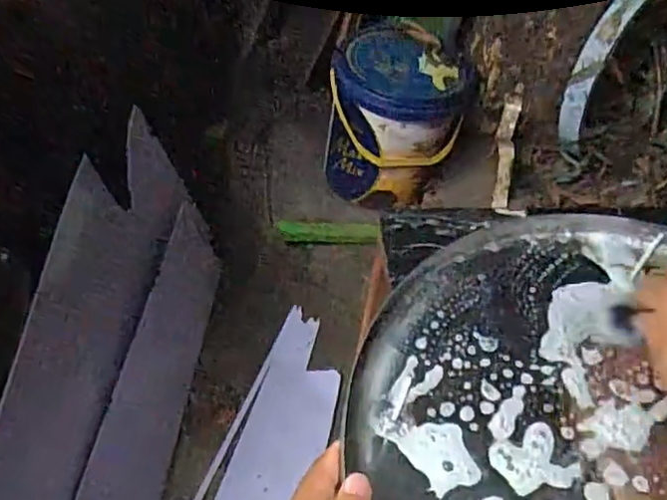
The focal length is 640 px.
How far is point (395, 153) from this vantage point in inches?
40.87

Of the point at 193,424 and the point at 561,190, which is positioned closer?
the point at 193,424

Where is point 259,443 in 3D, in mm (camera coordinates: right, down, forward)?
(-115, 301, 1002)

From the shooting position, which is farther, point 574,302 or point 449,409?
point 574,302

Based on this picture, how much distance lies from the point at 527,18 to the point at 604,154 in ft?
1.033

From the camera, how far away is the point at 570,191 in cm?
119.0

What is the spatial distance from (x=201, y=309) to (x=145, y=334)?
0.614ft

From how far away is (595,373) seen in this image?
0.450 metres

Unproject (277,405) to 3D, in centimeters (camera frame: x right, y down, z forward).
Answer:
(-9.0, 25.1, 103.5)

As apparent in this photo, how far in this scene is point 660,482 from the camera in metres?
0.403

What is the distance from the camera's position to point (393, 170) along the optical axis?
1066 mm

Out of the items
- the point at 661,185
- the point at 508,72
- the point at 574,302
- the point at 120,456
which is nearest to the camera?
the point at 574,302

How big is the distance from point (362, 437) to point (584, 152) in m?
0.950

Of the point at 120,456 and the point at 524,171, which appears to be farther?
the point at 524,171

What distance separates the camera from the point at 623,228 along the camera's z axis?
0.528 metres

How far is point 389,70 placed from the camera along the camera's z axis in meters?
1.014

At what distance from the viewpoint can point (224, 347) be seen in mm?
1168

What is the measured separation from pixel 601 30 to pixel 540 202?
1.018ft

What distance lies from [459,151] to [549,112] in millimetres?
174

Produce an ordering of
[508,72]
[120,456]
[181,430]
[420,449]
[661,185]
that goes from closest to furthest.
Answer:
[420,449]
[120,456]
[181,430]
[508,72]
[661,185]

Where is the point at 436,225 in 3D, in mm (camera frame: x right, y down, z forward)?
(86, -20, 537)

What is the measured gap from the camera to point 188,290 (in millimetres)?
1085

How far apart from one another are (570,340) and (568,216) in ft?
0.395
